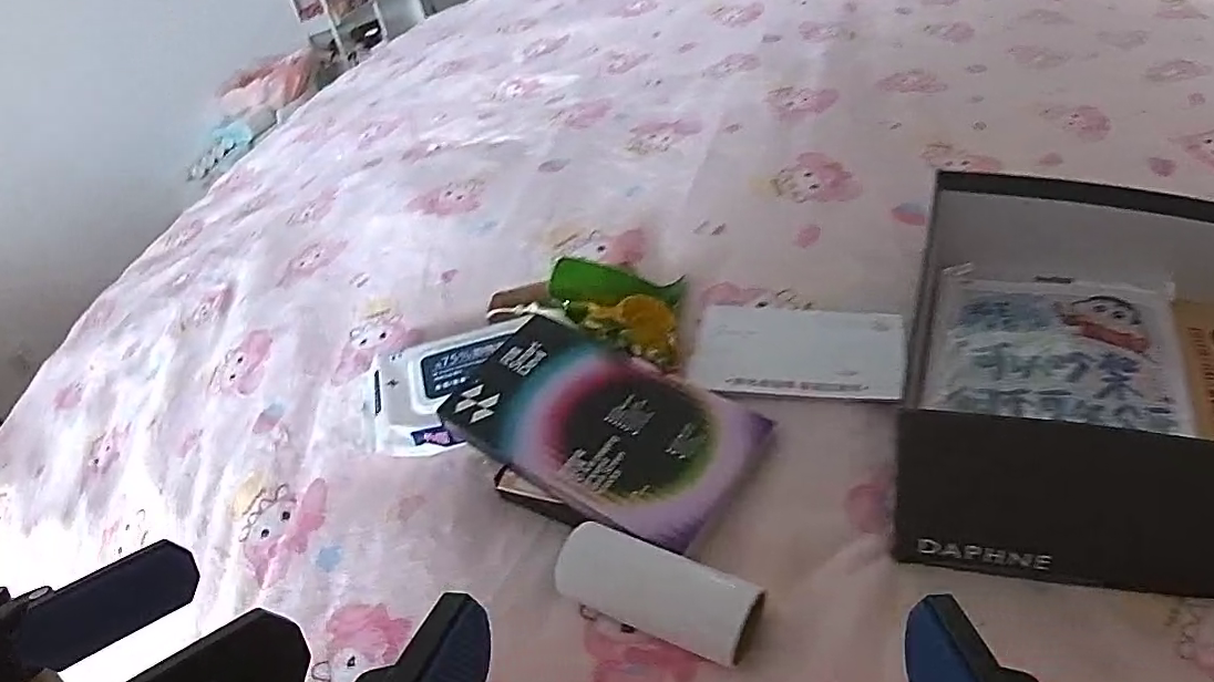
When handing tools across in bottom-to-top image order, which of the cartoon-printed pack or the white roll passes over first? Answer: the white roll
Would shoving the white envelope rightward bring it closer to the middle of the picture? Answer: no
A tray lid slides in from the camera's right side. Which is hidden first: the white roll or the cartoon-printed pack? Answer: the cartoon-printed pack
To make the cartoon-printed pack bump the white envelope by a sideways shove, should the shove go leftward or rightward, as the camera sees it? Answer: leftward
